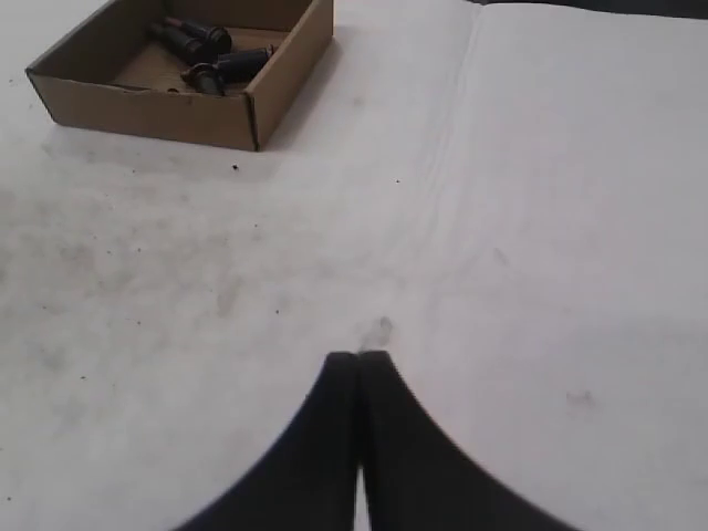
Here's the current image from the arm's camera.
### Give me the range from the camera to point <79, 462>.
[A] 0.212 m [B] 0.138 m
[A]

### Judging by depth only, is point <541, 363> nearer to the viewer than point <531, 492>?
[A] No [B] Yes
[A]

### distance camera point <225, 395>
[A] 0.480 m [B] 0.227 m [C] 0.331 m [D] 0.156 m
[B]

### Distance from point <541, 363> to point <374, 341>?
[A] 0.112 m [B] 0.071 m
[B]

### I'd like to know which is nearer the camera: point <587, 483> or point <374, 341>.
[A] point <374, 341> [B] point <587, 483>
[B]

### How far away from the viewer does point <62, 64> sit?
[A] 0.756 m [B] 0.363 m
[B]

